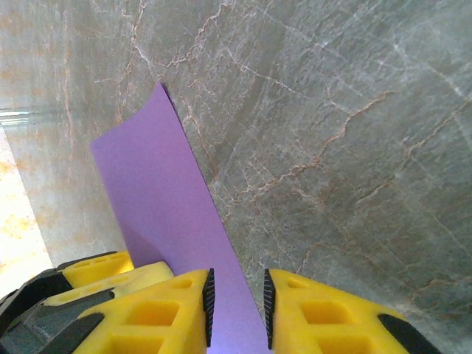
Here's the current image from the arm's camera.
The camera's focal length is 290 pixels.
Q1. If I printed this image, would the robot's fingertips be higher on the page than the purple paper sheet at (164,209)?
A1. No.

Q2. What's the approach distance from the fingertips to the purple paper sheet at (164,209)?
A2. 7.9cm more.

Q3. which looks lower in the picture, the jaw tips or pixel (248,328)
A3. In the picture, pixel (248,328) appears lower than the jaw tips.

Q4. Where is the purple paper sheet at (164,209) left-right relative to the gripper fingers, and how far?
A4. 4.5cm left, roughly.

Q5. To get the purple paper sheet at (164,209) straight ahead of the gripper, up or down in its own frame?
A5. The gripper should go down.

